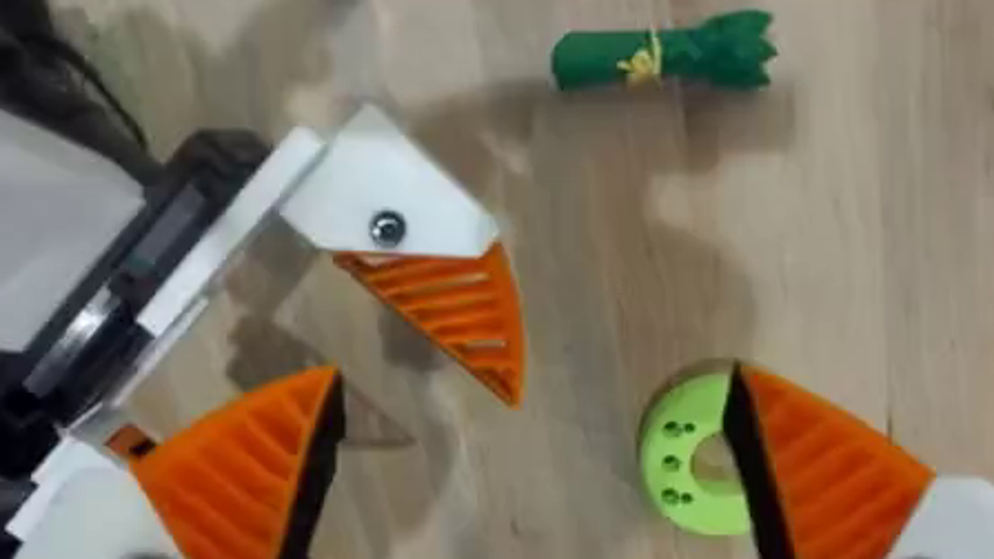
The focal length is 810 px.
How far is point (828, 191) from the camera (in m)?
0.402
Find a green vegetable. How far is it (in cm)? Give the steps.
Position in the image: (666, 52)
Opposite edges: (553, 49), (775, 49)
Span in pixels = 775 - 553 = 222 px
True span: about 9.7 cm
Distance from the camera = focal length * true span / span in pixels = 810 * 9.7 / 222 = 35.4 cm
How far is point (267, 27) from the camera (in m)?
0.384
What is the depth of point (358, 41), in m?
0.385
